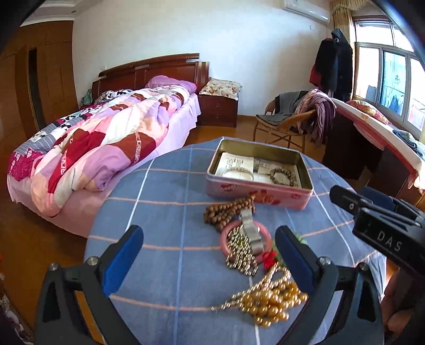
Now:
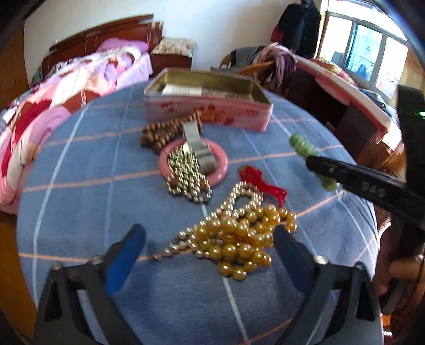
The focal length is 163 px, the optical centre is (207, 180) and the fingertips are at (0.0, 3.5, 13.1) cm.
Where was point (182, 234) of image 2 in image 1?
[234, 296]
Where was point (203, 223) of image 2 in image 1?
[249, 291]
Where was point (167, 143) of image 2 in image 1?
[227, 224]
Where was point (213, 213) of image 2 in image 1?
[257, 284]
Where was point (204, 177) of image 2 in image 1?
[253, 257]
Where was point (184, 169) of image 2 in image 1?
[240, 251]
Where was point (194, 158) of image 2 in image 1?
[248, 242]
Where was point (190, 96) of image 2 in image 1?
[245, 176]
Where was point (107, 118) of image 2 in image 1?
[170, 185]
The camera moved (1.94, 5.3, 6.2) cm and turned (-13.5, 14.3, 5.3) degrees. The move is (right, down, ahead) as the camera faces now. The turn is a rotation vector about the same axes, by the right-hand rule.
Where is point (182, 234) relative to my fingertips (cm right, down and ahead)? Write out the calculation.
In image 1: (234, 296)
Lens distortion: too large to triangulate
Estimated depth ≈ 12.7 cm
Right of the camera = (x − centre x) × depth / focal length = (182 − 207) × 12.7 / 163 = -1.9 cm
Down from the camera = (y − centre y) × depth / focal length = (234 − 180) × 12.7 / 163 = 4.2 cm
Offset = (right, down, depth) − fingertips = (-1.9, 4.2, 12.7) − (0.0, 3.5, 13.1) = (-1.9, 0.7, -0.4) cm
Between the fingers? yes
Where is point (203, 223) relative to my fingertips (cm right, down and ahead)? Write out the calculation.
In image 1: (249, 291)
Lens distortion: too large to triangulate
Estimated depth ≈ 12.6 cm
Right of the camera = (x − centre x) × depth / focal length = (203 − 207) × 12.6 / 163 = -0.3 cm
Down from the camera = (y − centre y) × depth / focal length = (223 − 180) × 12.6 / 163 = 3.3 cm
Offset = (right, down, depth) − fingertips = (-0.3, 3.3, 12.6) − (0.0, 3.5, 13.1) = (-0.3, -0.2, -0.5) cm
Between the fingers? yes
